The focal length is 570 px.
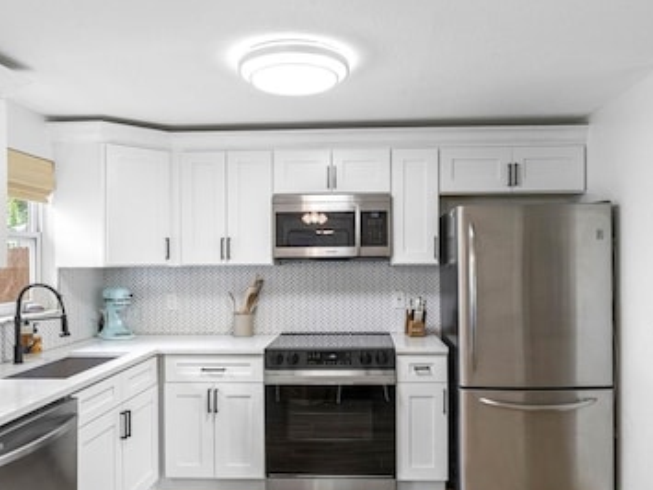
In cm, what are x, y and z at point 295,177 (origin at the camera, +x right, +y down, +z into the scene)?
(-21, -46, 392)

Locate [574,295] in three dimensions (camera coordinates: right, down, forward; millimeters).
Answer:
(1414, 288, 3193)

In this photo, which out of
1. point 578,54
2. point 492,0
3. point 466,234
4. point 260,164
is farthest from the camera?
point 260,164

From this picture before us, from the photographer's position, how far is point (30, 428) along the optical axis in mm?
2182

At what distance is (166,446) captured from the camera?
3.56 meters

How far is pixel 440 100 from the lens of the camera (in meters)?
3.33

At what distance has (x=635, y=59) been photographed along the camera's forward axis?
2.64 m

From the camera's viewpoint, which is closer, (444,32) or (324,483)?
(444,32)

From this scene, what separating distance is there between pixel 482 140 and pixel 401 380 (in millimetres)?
1676

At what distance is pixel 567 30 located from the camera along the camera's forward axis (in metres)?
2.30

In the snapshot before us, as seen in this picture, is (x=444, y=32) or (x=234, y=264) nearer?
(x=444, y=32)

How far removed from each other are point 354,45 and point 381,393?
79.5 inches

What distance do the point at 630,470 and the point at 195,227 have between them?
10.1 feet

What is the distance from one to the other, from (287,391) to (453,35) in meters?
2.20

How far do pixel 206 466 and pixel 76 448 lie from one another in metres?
1.18

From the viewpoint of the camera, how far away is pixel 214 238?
3.98 m

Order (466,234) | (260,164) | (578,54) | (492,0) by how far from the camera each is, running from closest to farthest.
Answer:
1. (492,0)
2. (578,54)
3. (466,234)
4. (260,164)

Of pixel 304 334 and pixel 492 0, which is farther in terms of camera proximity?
pixel 304 334

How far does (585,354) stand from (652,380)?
1.33 ft

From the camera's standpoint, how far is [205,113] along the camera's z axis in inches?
143

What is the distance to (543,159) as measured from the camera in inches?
149

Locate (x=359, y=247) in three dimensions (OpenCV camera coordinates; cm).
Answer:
(23, 2, 380)

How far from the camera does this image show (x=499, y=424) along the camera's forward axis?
323 centimetres
